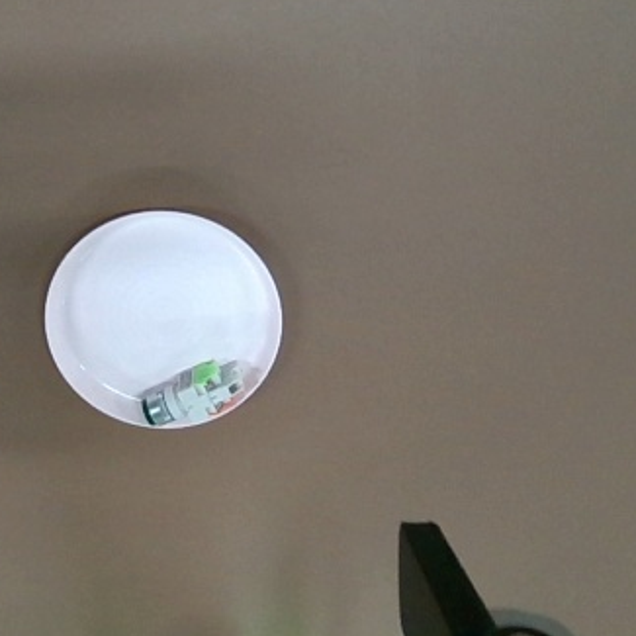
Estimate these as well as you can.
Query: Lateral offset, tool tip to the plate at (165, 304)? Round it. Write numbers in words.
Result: Left by three centimetres.
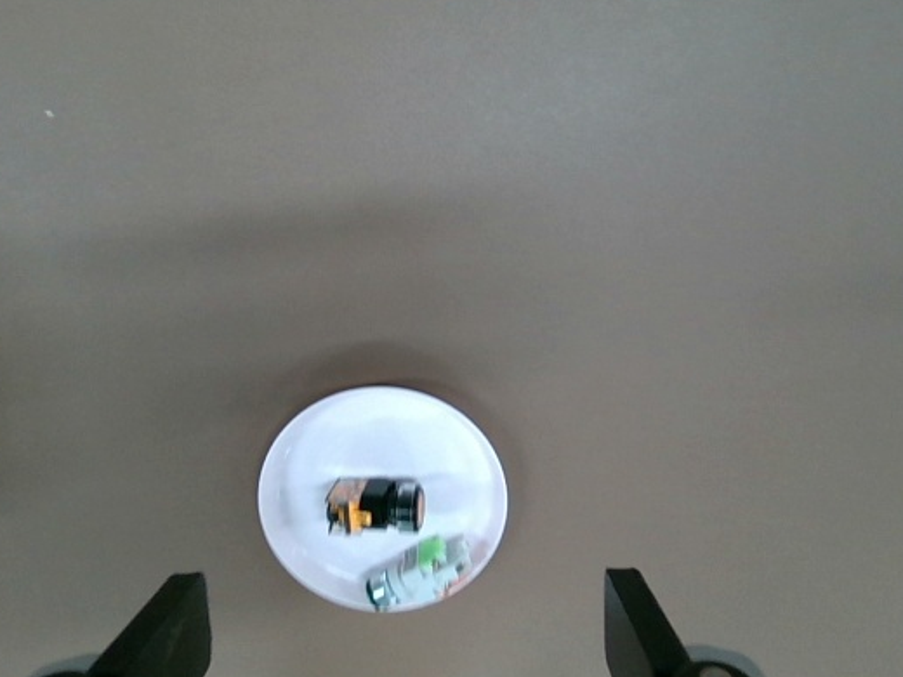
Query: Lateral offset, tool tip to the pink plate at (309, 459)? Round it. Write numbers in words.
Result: Left by nine centimetres.
